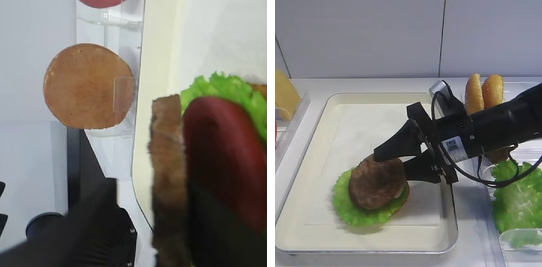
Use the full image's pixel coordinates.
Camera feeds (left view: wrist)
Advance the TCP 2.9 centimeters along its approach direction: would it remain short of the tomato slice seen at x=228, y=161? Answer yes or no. no
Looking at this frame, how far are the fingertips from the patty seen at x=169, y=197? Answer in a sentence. Distance from the claw tips to the patty seen at x=169, y=197 is estimated at 2.0 centimeters.
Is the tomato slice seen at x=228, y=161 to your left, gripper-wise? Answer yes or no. no
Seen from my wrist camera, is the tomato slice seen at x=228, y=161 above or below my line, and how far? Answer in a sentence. In the wrist camera image, the vertical offset of the tomato slice seen at x=228, y=161 from the gripper's pointing line is 0.7 centimeters up.
